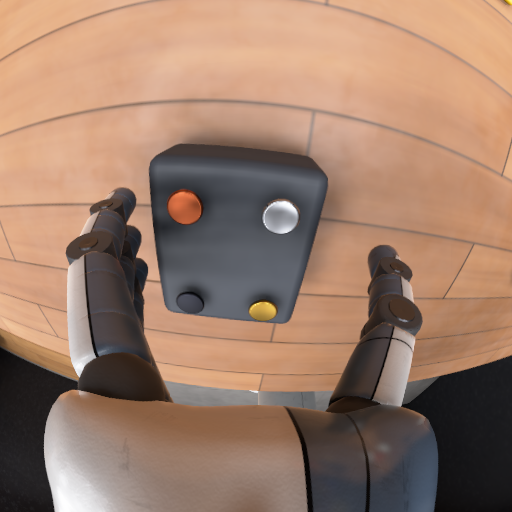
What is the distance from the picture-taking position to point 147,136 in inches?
5.96

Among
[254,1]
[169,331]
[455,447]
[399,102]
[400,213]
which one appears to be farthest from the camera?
[455,447]

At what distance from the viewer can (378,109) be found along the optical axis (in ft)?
0.448

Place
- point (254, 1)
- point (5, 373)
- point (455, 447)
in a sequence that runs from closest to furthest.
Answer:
point (254, 1) < point (455, 447) < point (5, 373)

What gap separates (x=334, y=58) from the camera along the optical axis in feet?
0.391

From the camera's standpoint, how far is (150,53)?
116mm

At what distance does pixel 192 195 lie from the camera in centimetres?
11.8

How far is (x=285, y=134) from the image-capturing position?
5.98 inches

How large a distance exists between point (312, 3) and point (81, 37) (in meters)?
0.166

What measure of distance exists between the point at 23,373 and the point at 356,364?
429.1cm

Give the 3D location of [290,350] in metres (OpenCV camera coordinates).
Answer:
(0.042, 0.116, 0.288)

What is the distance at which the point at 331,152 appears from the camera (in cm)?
15.8

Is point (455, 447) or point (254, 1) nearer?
point (254, 1)

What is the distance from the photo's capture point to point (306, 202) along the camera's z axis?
12.8 centimetres

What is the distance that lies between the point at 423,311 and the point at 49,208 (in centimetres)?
42.9

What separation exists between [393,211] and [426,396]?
133.16 inches

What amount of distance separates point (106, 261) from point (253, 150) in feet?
0.370

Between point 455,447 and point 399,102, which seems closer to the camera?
point 399,102

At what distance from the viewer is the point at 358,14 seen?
9.7 centimetres

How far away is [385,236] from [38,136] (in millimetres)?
320

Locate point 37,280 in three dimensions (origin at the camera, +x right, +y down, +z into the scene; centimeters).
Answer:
(-28.8, 3.2, 23.7)

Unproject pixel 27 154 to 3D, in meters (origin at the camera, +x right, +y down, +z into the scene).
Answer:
(-0.213, -0.095, 0.148)

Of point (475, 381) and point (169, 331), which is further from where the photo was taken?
point (475, 381)
